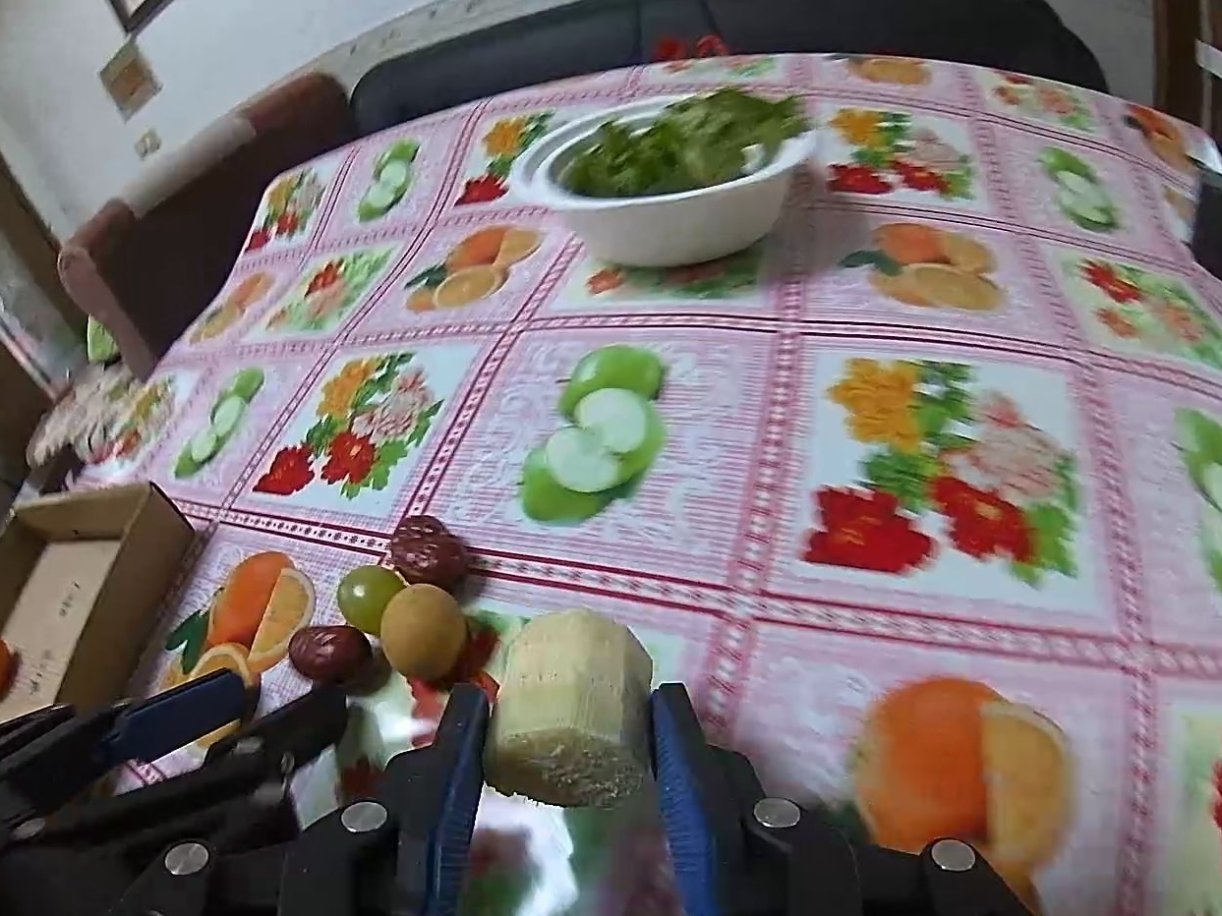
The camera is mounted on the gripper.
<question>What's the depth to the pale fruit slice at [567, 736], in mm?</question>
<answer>Approximately 105 mm.</answer>
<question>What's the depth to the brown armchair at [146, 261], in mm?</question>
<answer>Approximately 1005 mm.</answer>
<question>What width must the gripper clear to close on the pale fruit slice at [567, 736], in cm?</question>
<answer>Approximately 2.9 cm.</answer>
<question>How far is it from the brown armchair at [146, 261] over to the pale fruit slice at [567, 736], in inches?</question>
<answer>Approximately 57.4 in.</answer>
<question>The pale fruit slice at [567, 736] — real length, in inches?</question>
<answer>Approximately 1.6 in.</answer>
